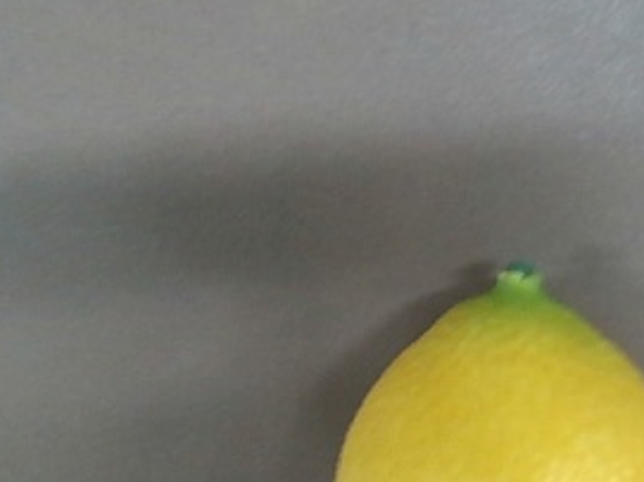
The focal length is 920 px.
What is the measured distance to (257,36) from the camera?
18.1cm

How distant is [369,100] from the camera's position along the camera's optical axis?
0.18 m

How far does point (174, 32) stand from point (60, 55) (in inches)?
0.89

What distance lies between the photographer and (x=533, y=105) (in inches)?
6.80

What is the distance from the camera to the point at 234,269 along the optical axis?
0.19 metres

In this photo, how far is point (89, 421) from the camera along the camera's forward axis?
0.20 m

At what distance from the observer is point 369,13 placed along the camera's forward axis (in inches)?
6.94

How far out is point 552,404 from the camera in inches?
5.42

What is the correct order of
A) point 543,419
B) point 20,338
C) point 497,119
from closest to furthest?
point 543,419 < point 497,119 < point 20,338

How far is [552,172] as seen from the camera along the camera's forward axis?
0.571 ft

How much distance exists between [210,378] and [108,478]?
3.1 cm

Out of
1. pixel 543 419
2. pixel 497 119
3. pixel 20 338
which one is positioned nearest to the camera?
pixel 543 419

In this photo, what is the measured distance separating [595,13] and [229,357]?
0.10 metres

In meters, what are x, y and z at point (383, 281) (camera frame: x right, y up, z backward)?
(0.013, -0.008, -0.184)

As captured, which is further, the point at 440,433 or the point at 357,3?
the point at 357,3

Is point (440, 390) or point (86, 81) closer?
point (440, 390)

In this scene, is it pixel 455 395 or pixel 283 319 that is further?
pixel 283 319

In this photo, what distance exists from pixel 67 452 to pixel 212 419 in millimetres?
32

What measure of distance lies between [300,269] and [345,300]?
1.1 cm

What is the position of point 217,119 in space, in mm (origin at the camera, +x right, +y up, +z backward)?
(-19, 23, -185)

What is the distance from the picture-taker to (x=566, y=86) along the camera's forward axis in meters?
0.17

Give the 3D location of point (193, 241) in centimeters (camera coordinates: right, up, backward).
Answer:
(-2.4, 0.0, -19.0)

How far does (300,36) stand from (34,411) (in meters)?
0.10
